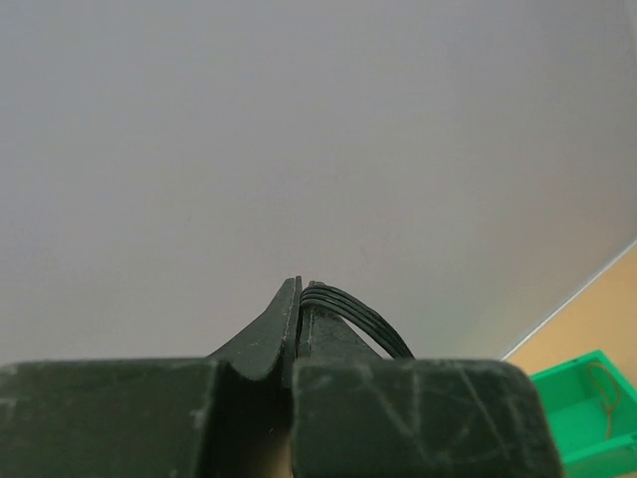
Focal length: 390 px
How much larger is the depth of point [567, 160] than that of point [334, 177]?
Compared with point [334, 177], point [567, 160] is farther from the lens by 5.0 inches.
Work out how far point [556, 280] is from the camera's viewpoint.
Point [556, 280] has a depth from the camera of 26.5 inches.
Measure point [178, 108] to point [556, 280], straight line.
The direct distance between point [178, 108] and point [556, 280] works out to 25.8 inches.
How far away does point [198, 157] sit from the point where this was shot?
The photo places point [198, 157] at a depth of 16.5 inches.
